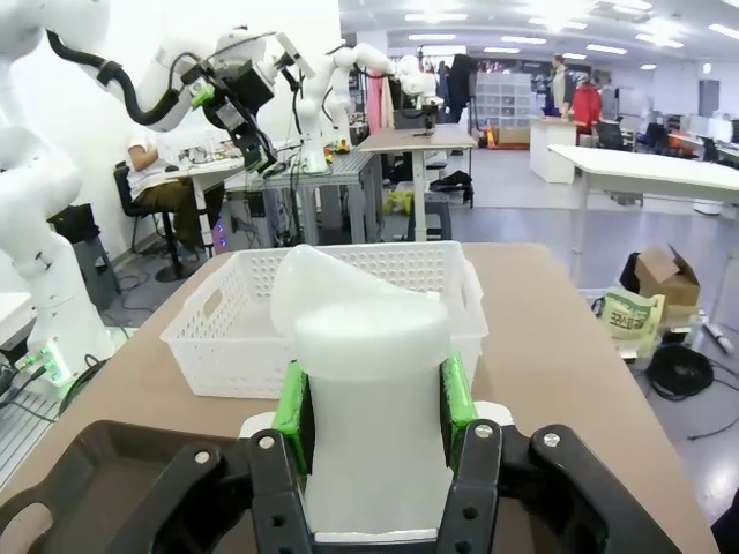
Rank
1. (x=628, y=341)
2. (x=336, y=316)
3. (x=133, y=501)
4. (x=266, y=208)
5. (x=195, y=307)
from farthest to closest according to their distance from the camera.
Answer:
(x=266, y=208)
(x=628, y=341)
(x=195, y=307)
(x=133, y=501)
(x=336, y=316)

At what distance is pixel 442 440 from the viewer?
0.125 m

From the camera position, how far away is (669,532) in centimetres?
20.0

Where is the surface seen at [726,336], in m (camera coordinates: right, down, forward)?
(1.960, 0.266, 1.702)

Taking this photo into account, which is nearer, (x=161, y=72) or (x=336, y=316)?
(x=336, y=316)

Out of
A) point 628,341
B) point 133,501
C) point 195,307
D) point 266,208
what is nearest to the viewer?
point 133,501

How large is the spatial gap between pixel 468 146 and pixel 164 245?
2.871m

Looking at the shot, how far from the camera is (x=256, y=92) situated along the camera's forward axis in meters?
0.449

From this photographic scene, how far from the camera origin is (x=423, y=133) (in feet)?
7.955

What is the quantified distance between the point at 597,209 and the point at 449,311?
427.4 cm

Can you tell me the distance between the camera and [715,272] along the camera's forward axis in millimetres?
2504

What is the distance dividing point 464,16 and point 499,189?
8.858ft

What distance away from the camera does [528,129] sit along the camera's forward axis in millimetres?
5650

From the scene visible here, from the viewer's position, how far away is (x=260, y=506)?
3.24 inches

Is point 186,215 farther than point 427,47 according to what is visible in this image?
No

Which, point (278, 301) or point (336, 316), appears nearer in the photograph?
point (336, 316)

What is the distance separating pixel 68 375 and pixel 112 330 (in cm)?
16.5

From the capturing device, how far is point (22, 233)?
482 millimetres

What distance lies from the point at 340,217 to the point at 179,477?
8.952ft

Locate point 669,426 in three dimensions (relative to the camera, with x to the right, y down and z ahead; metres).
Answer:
(1.163, 0.539, 1.283)

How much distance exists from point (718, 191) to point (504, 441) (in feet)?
6.091

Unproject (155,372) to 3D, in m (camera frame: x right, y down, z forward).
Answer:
(-0.240, 0.094, 0.420)

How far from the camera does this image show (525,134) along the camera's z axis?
5701 millimetres
